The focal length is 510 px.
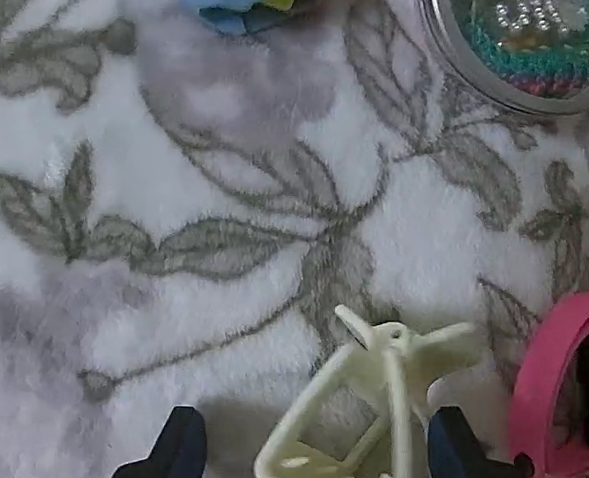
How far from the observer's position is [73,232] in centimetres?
12.2

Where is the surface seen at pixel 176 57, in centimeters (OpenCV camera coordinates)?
(-3.3, -5.1, 13.3)

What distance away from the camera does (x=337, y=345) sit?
0.431ft

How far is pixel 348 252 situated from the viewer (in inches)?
5.31

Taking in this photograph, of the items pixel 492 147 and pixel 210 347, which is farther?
pixel 492 147

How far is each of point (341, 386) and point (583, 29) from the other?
122 mm

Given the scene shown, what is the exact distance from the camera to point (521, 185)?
149 mm

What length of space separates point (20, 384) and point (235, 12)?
0.380 ft

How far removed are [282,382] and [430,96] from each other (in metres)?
0.094

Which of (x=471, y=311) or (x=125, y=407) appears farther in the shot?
(x=471, y=311)

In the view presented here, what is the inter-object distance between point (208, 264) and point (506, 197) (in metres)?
0.092

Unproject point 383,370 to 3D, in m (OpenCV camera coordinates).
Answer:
(0.022, 0.032, 0.121)

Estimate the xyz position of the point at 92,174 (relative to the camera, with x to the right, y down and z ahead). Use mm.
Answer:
(-52, -18, 125)

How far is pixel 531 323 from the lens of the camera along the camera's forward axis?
0.144m

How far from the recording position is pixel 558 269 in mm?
148

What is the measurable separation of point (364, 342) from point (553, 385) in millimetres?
54

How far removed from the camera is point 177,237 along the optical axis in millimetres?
127

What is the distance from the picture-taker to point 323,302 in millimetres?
132

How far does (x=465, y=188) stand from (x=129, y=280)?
9.8 centimetres

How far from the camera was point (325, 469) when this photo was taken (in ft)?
0.396
